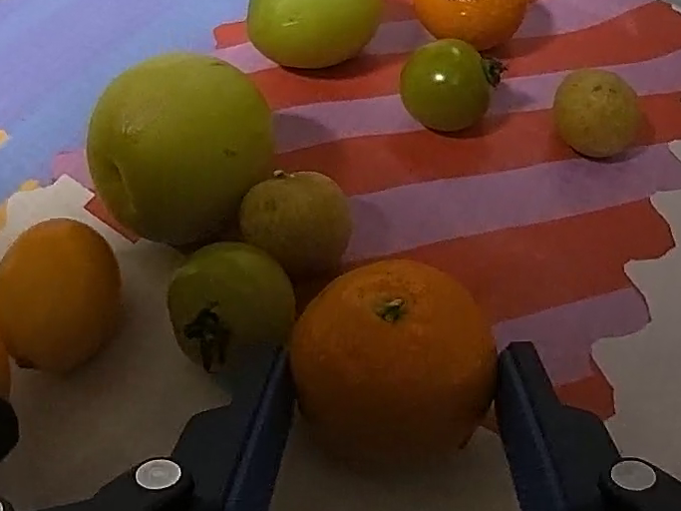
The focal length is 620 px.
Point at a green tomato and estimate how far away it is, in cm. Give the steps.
Location: (448, 80)
Edge pixels: (404, 64), (487, 105)
Span in pixels = √((487 - 404)² + (105 - 64)²) = 93 px
Physical span ≈ 2.8 cm
Depth = focal length · physical span / span in pixels = 620 · 2.8 / 93 = 18.7 cm
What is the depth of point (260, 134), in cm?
14.6
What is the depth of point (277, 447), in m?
0.098
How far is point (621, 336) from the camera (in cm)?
14.2
